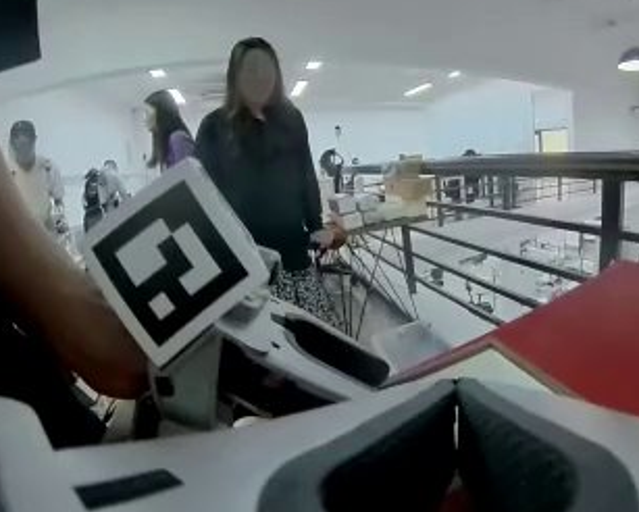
Seen from the camera, point <213, 148> lies at a depth of 1.26 m.
In the real scene, point <186, 236> and point <250, 98> are separated by 1.25 m, point to point.
The distance between the camera and point <186, 236> comes out to 0.15 m.
